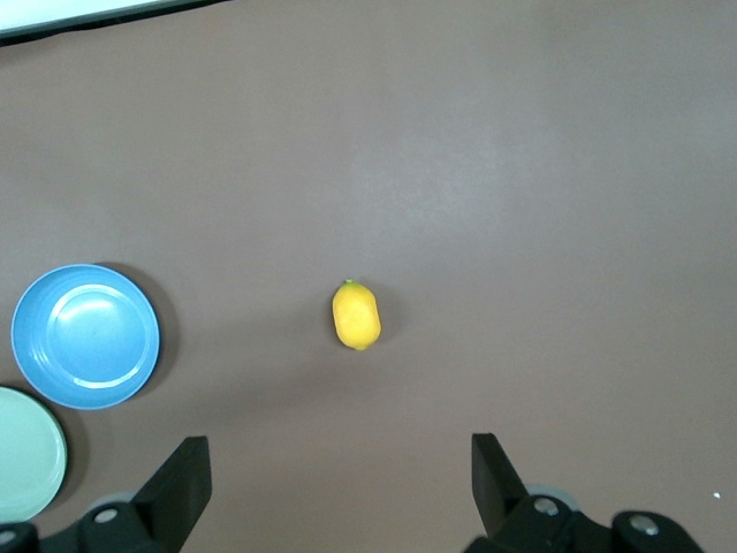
Operator: In this image, how far are the gripper's fingertips from the yellow lemon, in cm? Digits only.
Robot: 39.3
